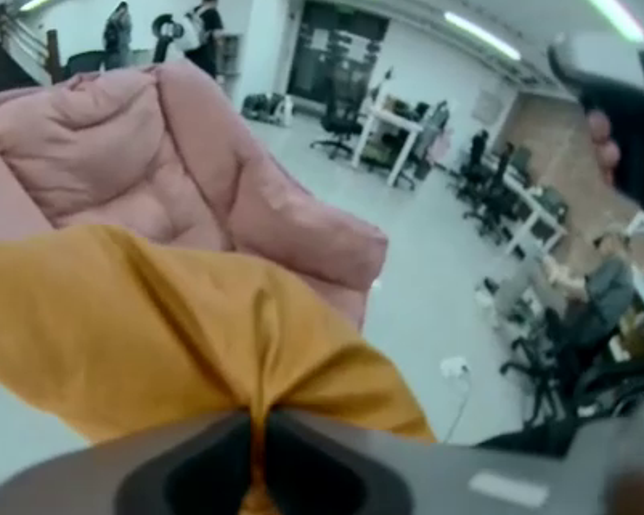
Query: How far is point column 42, row 212 from me, looking through this camera? Use metres.
Result: 0.20 metres
Query: Point column 84, row 206 — depth? Use metres.
Result: 0.27 metres
Query: Am I right that point column 431, row 369 is closer to the camera than point column 249, row 199, or not?
Result: No
